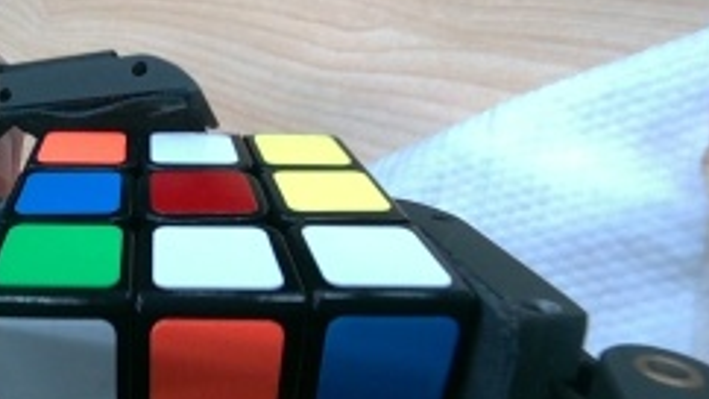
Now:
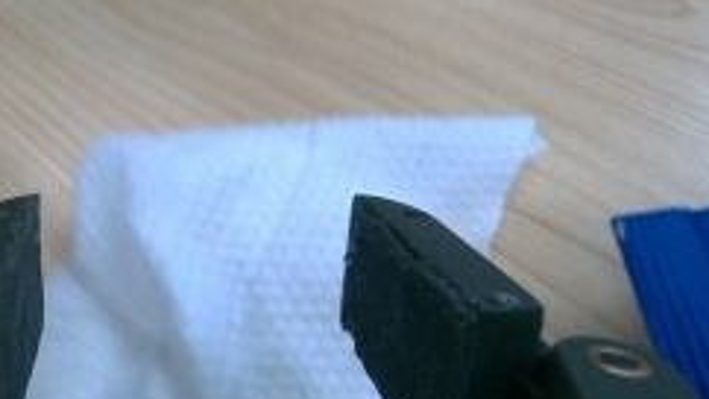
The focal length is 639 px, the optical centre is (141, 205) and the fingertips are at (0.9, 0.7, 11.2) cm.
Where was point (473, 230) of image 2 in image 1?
[682, 154]
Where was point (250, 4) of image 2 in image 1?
[413, 10]
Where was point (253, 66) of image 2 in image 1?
[431, 67]
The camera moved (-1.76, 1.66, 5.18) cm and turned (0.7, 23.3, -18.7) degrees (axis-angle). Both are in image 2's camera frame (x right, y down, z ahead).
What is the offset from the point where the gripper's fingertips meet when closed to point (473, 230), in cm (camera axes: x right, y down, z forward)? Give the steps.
Same point in image 1: (682, 154)
Lens distortion: small
Corrected for the turn = (682, 154) rotated by (-0.7, -23.3, 18.7) degrees = (329, 275)
Disparity in x = 329 - 473 = -144 px
Pixels from centre = 329 - 141 = 188 px
Depth = (focal length * move right - pixels from centre * move ahead) / disparity = (639 * (-1.76) - 188 * 5.18) / (-144) = (-1124.64 - 973.84) / (-144) = -2098.48 / (-144) = 14.6 cm
Right of the camera = (x - centre x) * depth / focal length = (473 - 141) * 14.6 / 639 = 7.6 cm
Down from the camera = (y - centre y) * depth / focal length = (230 - 205) * 14.6 / 639 = 0.6 cm
From the fingertips = (right, down, depth) - fingertips = (7.6, 0.6, 14.6) - (0.9, 0.7, 11.2) = (6.7, -0.1, 3.4) cm
Is that point where the fingertips would close? no
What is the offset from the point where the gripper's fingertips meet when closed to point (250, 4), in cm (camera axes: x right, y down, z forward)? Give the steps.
Same point in image 1: (413, 10)
Lens distortion: small
Corrected for the turn = (413, 10) rotated by (-0.7, -23.3, 18.7) degrees = (183, 85)
Disparity in y = 85 - 4 = 81 px
Pixels from centre = 85 - 205 = -120 px
Depth = (focal length * move down - pixels from centre * move ahead) / disparity = (639 * 1.66 - (-120) * 5.18) / 81 = (1060.74 - (-621.6)) / 81 = 1682.34 / 81 = 20.8 cm
Right of the camera = (x - centre x) * depth / focal length = (250 - 141) * 20.8 / 639 = 3.5 cm
Down from the camera = (y - centre y) * depth / focal length = (4 - 205) * 20.8 / 639 = -6.5 cm
From the fingertips = (right, down, depth) - fingertips = (3.5, -6.5, 20.8) - (0.9, 0.7, 11.2) = (2.6, -7.2, 9.6) cm
Is that point where the fingertips would close? no
